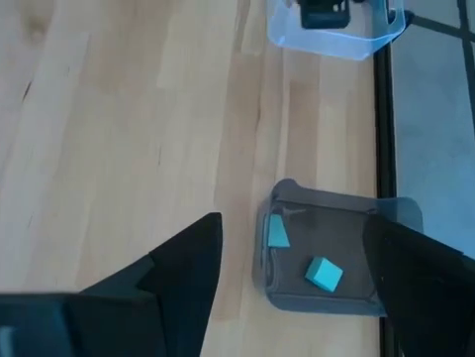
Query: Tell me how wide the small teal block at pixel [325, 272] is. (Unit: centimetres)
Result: 4.1 cm
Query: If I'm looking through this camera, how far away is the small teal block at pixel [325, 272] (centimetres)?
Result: 39.5 cm
